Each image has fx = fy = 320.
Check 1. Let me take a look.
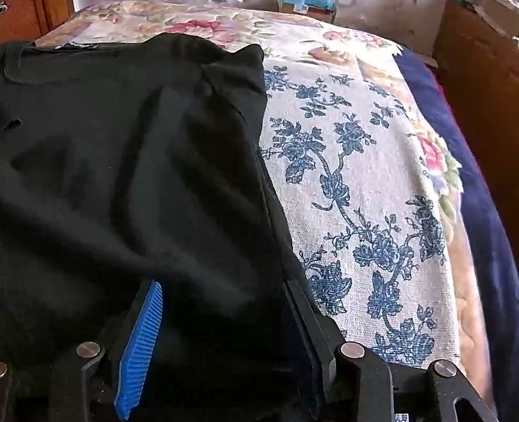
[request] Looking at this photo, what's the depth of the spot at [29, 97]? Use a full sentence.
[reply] As far as I can tell, the spot at [29, 97] is 8.4 inches from the camera.
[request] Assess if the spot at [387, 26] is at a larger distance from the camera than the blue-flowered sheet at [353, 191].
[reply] Yes
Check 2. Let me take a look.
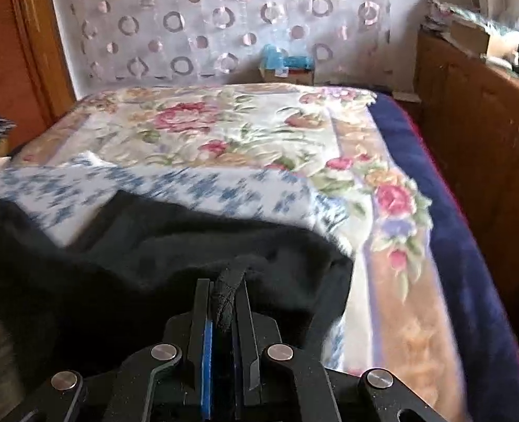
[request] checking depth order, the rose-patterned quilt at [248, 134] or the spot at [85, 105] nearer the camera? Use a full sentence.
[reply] In this photo, of the rose-patterned quilt at [248, 134] and the spot at [85, 105], the one closer to the camera is the rose-patterned quilt at [248, 134].
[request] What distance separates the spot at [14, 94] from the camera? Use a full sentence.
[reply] The depth of the spot at [14, 94] is 40.0 inches.
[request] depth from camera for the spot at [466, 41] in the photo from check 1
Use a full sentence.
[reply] The spot at [466, 41] in the photo from check 1 lies at roughly 53.3 inches from the camera.
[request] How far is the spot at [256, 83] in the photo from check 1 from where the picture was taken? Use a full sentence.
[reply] The distance between the lens and the spot at [256, 83] in the photo from check 1 is 8.9 inches.
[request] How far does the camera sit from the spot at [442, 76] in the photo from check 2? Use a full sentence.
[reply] The spot at [442, 76] in the photo from check 2 appears at a camera distance of 60.5 inches.
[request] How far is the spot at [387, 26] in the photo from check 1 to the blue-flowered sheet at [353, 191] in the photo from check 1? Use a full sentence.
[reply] Going straight from the spot at [387, 26] in the photo from check 1 to the blue-flowered sheet at [353, 191] in the photo from check 1 covers 79.6 inches.
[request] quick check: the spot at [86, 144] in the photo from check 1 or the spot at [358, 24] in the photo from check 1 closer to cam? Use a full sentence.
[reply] Comparing the spot at [86, 144] in the photo from check 1 and the spot at [358, 24] in the photo from check 1, the smaller distance from the camera belongs to the spot at [86, 144] in the photo from check 1.
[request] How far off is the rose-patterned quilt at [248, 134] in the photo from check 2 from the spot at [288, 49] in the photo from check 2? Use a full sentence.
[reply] Between the spot at [288, 49] in the photo from check 2 and the rose-patterned quilt at [248, 134] in the photo from check 2, the distance is 45.1 inches.
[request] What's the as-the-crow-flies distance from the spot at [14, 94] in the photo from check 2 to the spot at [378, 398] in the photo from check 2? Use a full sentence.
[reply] Taking depth into account, the spot at [14, 94] in the photo from check 2 and the spot at [378, 398] in the photo from check 2 are 59.1 inches apart.
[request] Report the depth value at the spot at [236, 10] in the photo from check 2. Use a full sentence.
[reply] From the lens, the spot at [236, 10] in the photo from check 2 is about 70.2 inches away.
